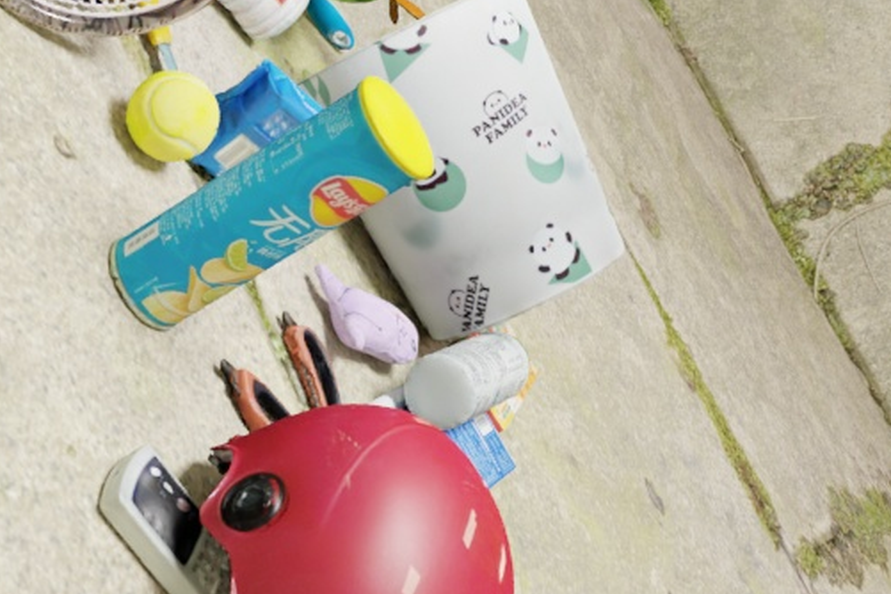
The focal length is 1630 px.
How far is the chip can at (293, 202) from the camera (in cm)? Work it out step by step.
Edge pixels: (118, 290), (417, 117)
Actual span parallel to the image plane ≈ 21.8 cm
Apparent span = √((417 − 118)² + (290 − 117)²) = 345 px
Distance = focal length × actual span / apparent span = 1630 × 21.8 / 345 = 103.0 cm
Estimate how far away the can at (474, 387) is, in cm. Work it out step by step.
Edge pixels: (405, 407), (524, 348)
Actual span parallel to the image plane ≈ 10.5 cm
Apparent span = √((524 − 405)² + (407 − 348)²) = 133 px
Distance = focal length × actual span / apparent span = 1630 × 10.5 / 133 = 128.7 cm
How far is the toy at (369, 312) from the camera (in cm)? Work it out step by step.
Edge pixels: (310, 283), (419, 343)
Actual span parallel to the image plane ≈ 9.7 cm
Apparent span = √((419 − 310)² + (343 − 283)²) = 124 px
Distance = focal length × actual span / apparent span = 1630 × 9.7 / 124 = 127.5 cm
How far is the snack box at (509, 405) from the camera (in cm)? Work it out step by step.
Edge pixels: (486, 332), (504, 431)
Actual span parallel to the image plane ≈ 8.9 cm
Apparent span = √((504 − 486)² + (431 − 332)²) = 101 px
Distance = focal length × actual span / apparent span = 1630 × 8.9 / 101 = 143.6 cm
